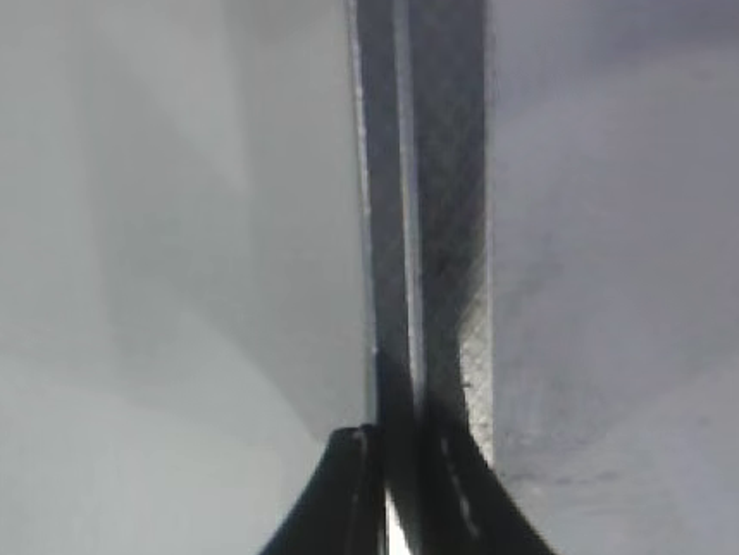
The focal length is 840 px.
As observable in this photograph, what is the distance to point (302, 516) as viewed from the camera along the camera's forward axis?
0.302 ft

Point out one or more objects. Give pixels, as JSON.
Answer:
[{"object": "grey frame rail", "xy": [438, 192]}]

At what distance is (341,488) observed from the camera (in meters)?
0.097

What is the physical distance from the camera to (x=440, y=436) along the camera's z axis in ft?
0.363

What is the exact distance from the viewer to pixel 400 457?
133 millimetres
